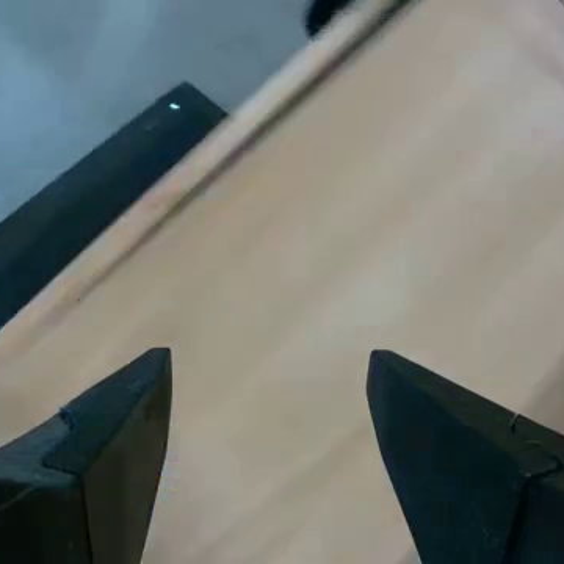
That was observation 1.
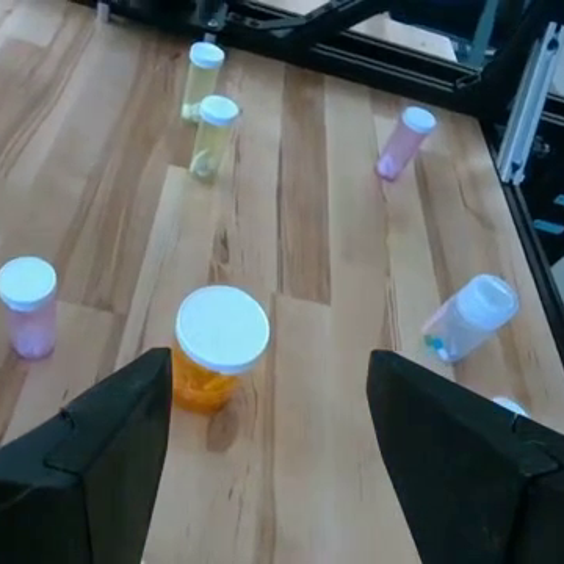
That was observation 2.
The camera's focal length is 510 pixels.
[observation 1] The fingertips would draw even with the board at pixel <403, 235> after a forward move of 16 centimetres.
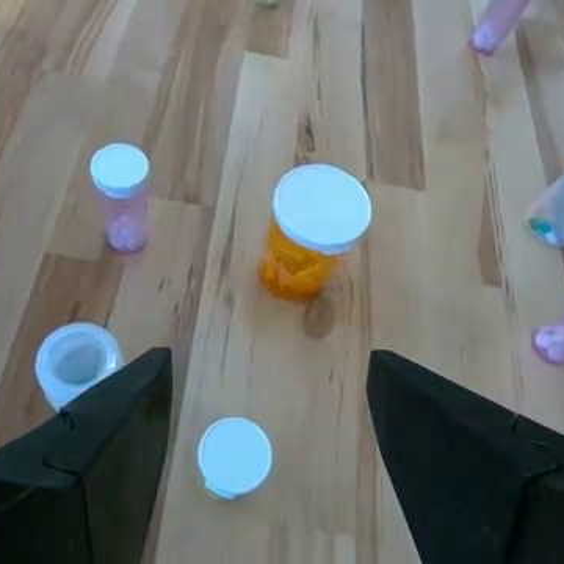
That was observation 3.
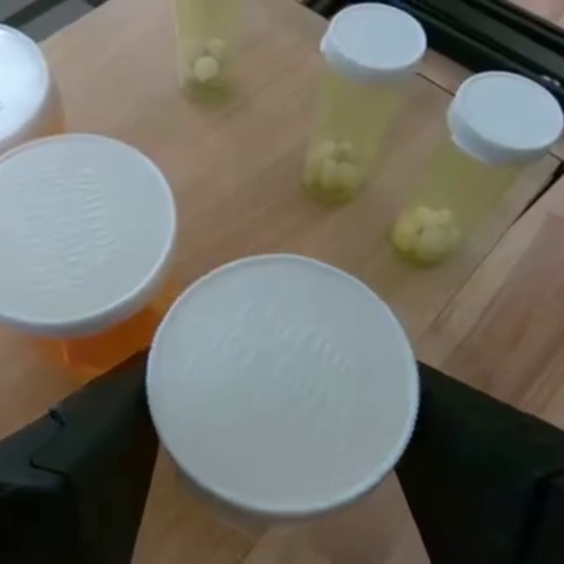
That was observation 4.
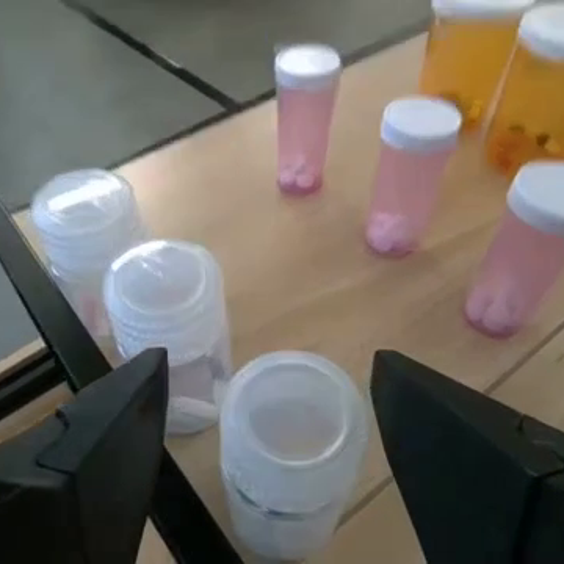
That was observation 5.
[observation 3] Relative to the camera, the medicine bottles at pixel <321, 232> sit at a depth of 22 centimetres.
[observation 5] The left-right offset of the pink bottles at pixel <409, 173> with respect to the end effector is 5 centimetres right.
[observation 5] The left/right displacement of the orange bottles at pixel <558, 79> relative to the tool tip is 13 centimetres right.
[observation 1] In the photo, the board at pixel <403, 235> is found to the right of the gripper.
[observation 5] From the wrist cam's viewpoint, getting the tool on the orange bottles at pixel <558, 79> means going up.
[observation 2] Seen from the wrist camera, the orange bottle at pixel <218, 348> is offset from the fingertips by 2 centimetres left.
